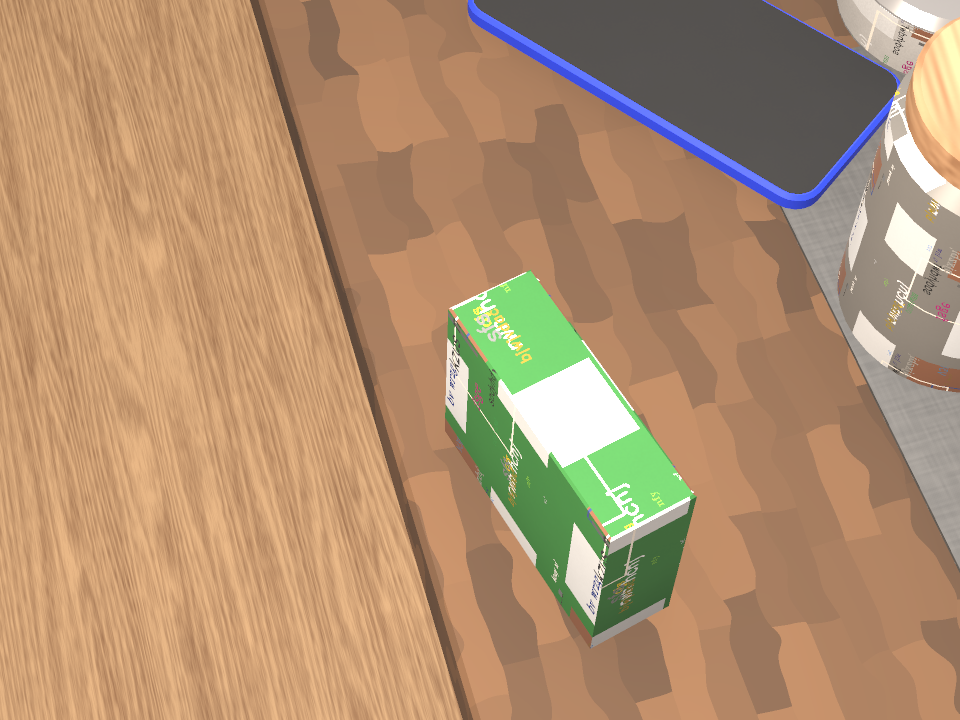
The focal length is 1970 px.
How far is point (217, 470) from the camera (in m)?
1.452
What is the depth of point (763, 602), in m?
0.635
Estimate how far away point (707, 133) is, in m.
0.724
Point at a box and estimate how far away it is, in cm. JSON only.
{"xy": [564, 458], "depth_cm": 57.4}
